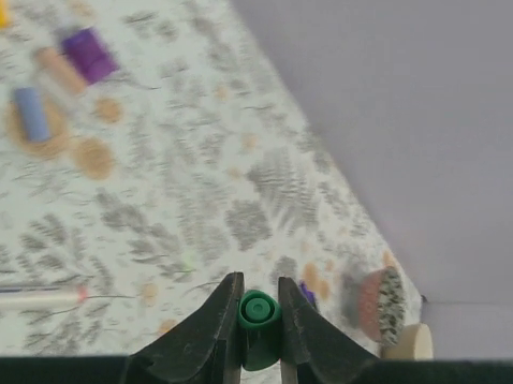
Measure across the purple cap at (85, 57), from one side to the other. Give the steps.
Physical size ≈ 2.4 cm
Edge pixels: (73, 66), (103, 45)
Size in the image = √((103 - 73)² + (66 - 45)²) = 37 px
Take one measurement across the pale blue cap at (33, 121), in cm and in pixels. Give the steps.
Physical size ≈ 3.3 cm
Edge pixels: (24, 87), (39, 142)
Size in the image = √((39 - 24)² + (142 - 87)²) = 57 px
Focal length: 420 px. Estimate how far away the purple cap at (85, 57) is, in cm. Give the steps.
Depth = focal length · physical size / size in the image = 420 · 2.4 / 37 = 27.2 cm
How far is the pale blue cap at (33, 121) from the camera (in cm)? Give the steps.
Depth = focal length · physical size / size in the image = 420 · 3.3 / 57 = 24.3 cm
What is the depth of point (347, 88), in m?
0.50
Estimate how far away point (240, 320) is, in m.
0.11
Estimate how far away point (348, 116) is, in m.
0.54
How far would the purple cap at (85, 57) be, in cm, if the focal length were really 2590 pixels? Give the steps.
Depth = focal length · physical size / size in the image = 2590 · 2.4 / 37 = 168.0 cm
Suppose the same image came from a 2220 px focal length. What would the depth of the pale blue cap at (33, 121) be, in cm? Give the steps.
Depth = focal length · physical size / size in the image = 2220 · 3.3 / 57 = 128.5 cm
